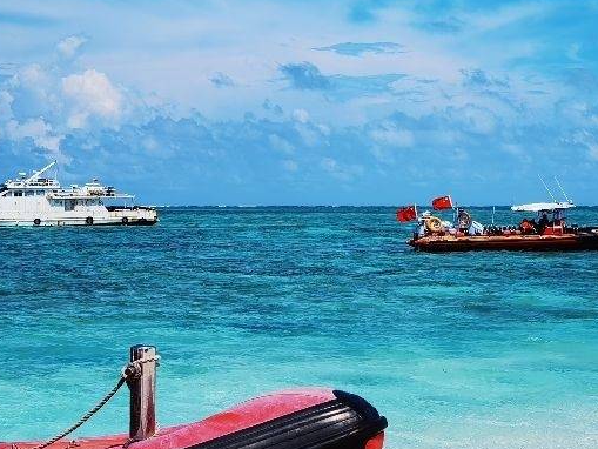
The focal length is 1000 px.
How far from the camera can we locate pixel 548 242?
44.8 metres

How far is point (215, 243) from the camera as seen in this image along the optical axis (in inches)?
2538

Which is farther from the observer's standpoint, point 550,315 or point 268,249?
point 268,249

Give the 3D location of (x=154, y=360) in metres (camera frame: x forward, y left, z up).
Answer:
(5.56, 0.75, -0.72)

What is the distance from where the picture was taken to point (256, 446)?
4.99m

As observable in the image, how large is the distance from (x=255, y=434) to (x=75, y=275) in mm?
33741

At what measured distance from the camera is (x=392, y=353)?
60.0 ft

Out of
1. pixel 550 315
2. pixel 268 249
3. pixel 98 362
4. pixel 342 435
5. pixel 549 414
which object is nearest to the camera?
pixel 342 435

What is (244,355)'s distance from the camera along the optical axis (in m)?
18.5

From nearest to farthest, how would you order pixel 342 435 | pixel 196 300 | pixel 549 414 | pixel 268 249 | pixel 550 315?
1. pixel 342 435
2. pixel 549 414
3. pixel 550 315
4. pixel 196 300
5. pixel 268 249

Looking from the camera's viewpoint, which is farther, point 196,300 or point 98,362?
point 196,300

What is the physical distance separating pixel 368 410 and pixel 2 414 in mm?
9891

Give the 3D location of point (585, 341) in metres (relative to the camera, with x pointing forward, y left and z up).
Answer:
(19.11, -5.62, -2.31)

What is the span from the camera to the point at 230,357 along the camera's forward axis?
18207 millimetres

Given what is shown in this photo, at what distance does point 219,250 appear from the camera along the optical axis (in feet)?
183

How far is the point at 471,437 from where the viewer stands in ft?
36.6

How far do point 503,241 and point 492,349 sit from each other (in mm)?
26901

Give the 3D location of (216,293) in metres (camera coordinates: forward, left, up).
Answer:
(30.66, 2.35, -2.04)

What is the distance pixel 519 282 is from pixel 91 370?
19697mm

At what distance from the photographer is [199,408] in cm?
1400

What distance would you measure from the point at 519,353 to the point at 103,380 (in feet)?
23.5

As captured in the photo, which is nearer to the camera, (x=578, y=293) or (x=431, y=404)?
(x=431, y=404)

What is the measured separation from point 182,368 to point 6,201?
6931 cm
